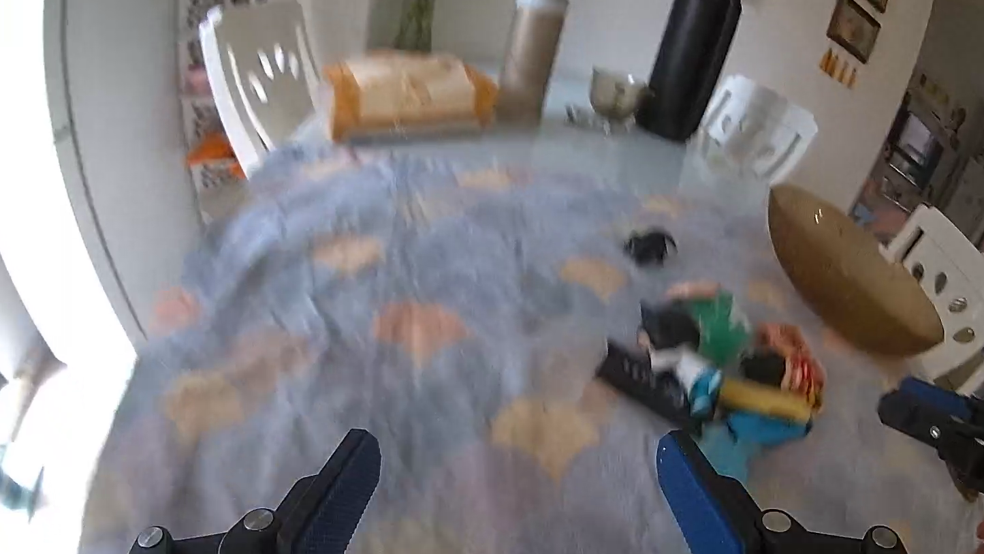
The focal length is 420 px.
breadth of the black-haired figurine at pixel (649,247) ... 3.4 cm
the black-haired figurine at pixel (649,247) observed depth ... 31.3 cm
